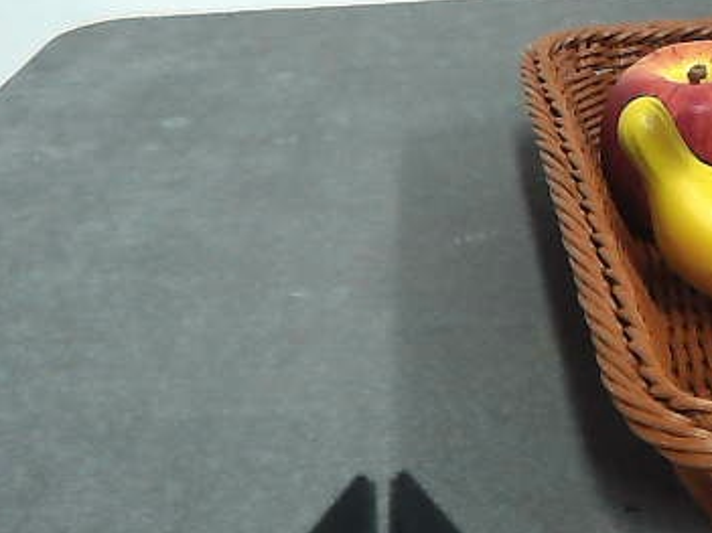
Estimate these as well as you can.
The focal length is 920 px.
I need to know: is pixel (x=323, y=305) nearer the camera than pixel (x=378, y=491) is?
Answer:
No.
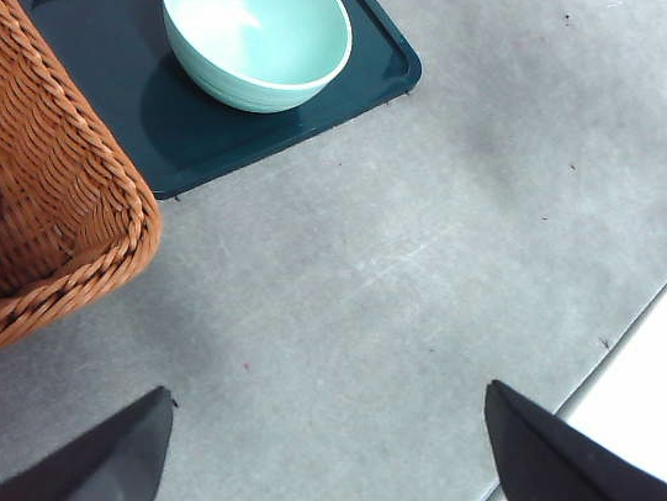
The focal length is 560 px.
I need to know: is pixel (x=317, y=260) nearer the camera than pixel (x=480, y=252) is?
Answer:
Yes.
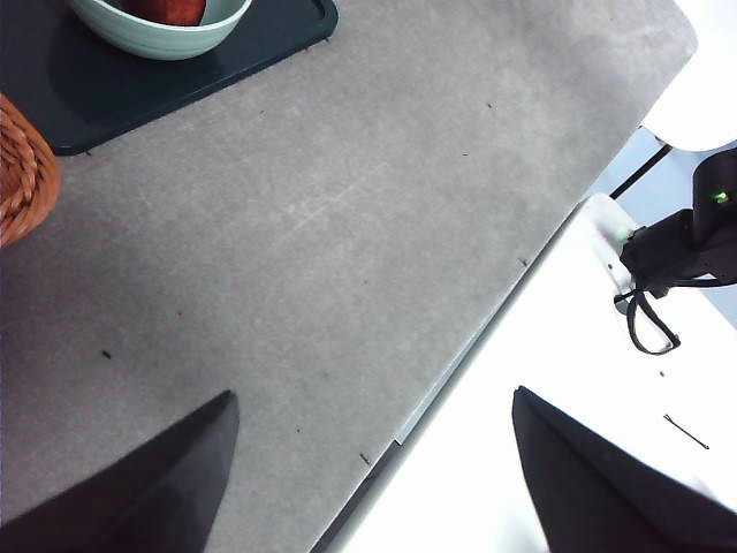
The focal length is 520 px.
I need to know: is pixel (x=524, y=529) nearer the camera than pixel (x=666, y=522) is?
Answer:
No.
